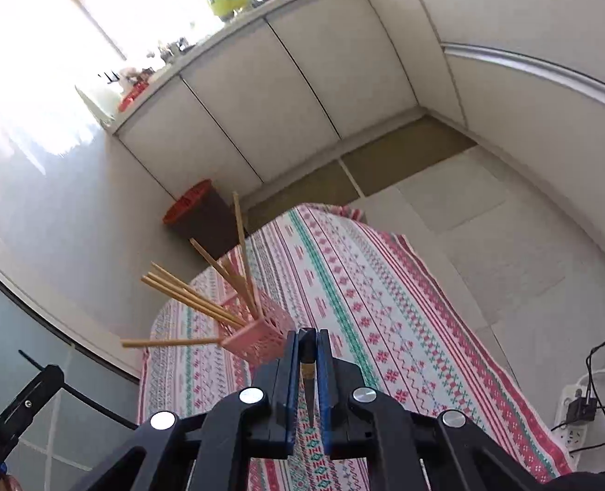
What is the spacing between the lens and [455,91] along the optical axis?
74.3 cm

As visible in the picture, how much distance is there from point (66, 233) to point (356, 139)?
119.9 centimetres

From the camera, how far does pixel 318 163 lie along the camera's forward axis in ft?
4.251

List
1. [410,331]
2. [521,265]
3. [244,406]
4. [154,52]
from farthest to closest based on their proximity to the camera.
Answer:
[154,52] > [521,265] > [410,331] > [244,406]

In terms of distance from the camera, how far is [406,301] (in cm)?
35.1

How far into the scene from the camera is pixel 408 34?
762 mm

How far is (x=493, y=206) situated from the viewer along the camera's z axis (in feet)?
2.217

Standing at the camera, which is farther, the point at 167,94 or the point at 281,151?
the point at 281,151

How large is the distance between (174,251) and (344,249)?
880mm

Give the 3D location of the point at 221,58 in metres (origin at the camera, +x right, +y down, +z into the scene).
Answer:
(-0.319, -0.748, 0.922)

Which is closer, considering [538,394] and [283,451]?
[283,451]

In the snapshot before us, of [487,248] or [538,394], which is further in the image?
[487,248]

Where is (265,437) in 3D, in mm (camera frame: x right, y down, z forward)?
(-10, 49, 61)

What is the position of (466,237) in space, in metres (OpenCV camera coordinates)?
(0.429, -0.028, 0.666)

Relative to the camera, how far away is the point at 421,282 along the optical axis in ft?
1.209

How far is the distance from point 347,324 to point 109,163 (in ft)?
3.669

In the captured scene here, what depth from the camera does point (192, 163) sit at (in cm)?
119.3

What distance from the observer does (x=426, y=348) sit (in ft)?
0.965

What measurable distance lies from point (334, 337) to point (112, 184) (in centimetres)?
102.5

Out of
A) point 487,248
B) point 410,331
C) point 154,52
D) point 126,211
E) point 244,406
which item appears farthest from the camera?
point 154,52

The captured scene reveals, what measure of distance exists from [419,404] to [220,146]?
1.197 m

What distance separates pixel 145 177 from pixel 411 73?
124.2 cm

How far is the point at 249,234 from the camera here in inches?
49.64
